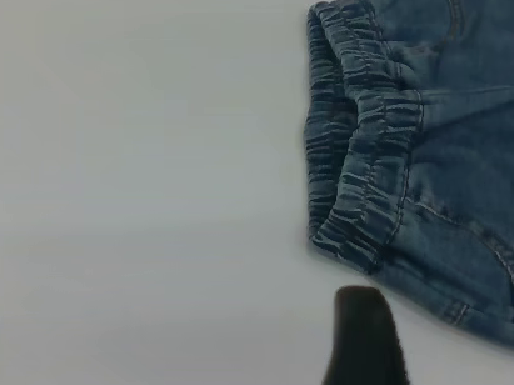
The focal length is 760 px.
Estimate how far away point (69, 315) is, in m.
0.464
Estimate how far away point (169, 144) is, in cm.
54.2
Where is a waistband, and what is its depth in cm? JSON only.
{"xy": [357, 176], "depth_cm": 49.6}
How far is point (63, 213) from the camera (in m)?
0.508
